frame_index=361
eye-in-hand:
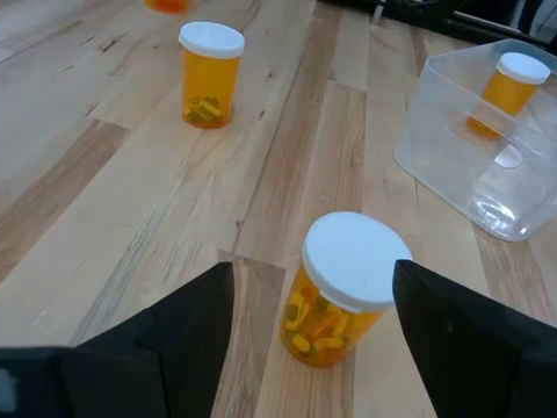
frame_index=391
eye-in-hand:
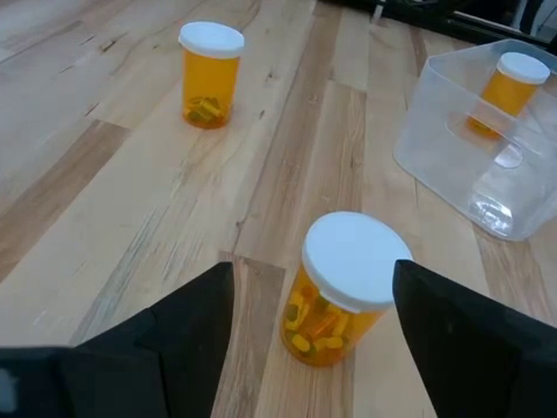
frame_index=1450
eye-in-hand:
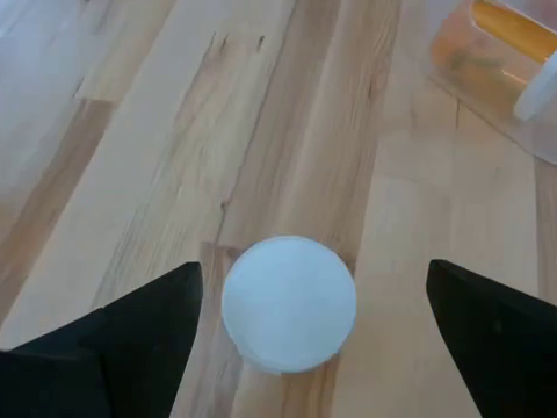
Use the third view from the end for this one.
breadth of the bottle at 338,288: 40 millimeters
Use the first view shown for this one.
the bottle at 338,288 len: 79 millimeters
